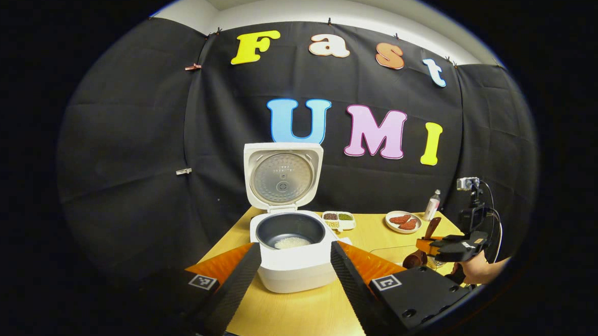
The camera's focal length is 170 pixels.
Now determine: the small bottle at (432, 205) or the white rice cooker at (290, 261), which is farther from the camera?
the small bottle
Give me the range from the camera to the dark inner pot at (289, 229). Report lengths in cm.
roughly 53.3cm
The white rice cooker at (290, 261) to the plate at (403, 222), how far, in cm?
roughly 66.5cm
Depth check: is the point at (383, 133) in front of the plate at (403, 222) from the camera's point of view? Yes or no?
no
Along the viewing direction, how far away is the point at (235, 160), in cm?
roughly 84.1cm
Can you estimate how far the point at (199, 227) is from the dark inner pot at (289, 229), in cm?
roughly 70.6cm
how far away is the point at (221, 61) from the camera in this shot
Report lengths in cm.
roughly 70.3cm
